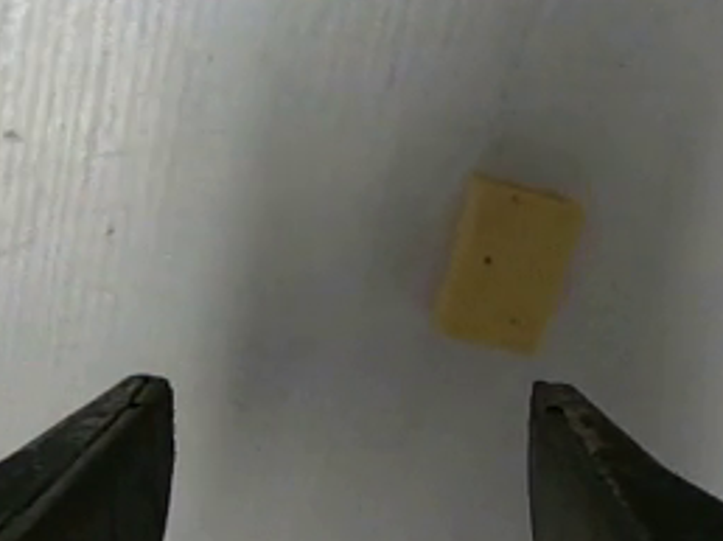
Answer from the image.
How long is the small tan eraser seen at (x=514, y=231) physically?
3.2 cm.
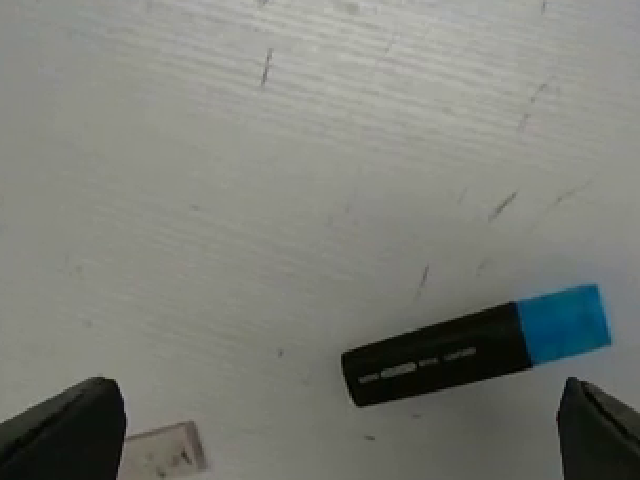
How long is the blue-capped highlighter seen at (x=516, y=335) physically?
10.3 cm.
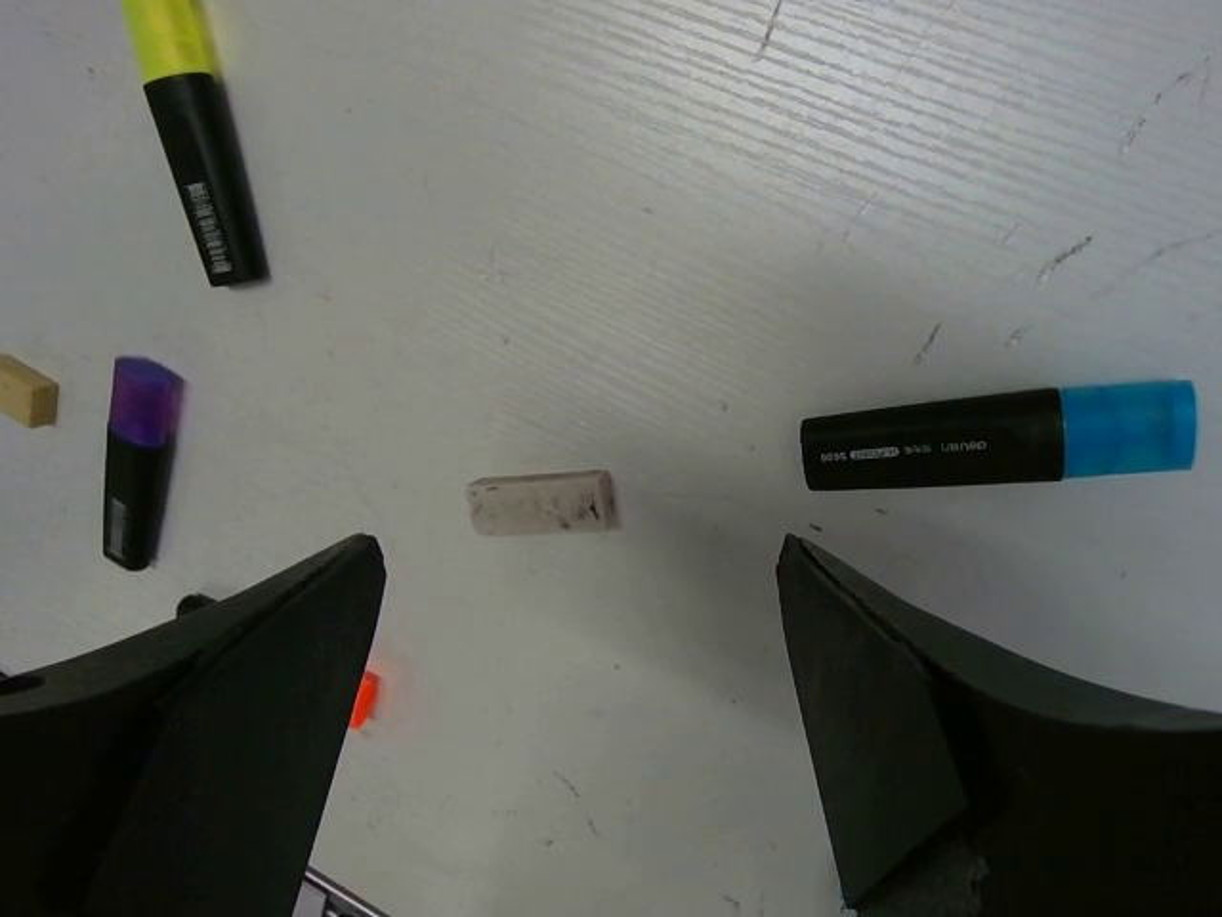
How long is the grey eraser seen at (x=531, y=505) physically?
5.5 cm.
